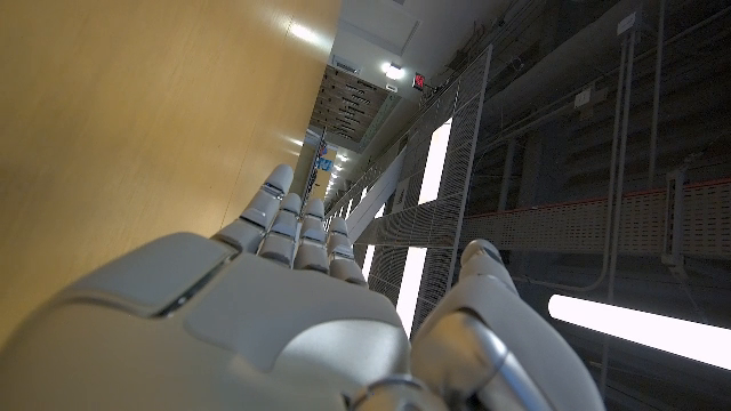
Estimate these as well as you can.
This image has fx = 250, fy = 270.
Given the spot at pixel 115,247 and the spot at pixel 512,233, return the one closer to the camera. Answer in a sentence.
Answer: The spot at pixel 115,247 and the spot at pixel 512,233 differ in depth, and the closer of them is the spot at pixel 115,247.
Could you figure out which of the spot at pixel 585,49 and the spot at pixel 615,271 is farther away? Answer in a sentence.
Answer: Between the spot at pixel 585,49 and the spot at pixel 615,271, the object deeper in the scene is the spot at pixel 585,49.
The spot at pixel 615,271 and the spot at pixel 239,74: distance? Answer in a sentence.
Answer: A string stretched from the spot at pixel 615,271 to the spot at pixel 239,74 would measure 2.21m.
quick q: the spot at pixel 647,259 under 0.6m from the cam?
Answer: No
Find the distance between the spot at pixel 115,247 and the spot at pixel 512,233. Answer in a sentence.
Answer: From the spot at pixel 115,247 to the spot at pixel 512,233 it is 2.74m.
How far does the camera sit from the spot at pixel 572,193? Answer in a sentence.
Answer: The spot at pixel 572,193 has a depth from the camera of 2.84m.
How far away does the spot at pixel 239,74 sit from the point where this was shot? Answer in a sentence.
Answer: Seen from the camera, the spot at pixel 239,74 lies at a depth of 0.32m.
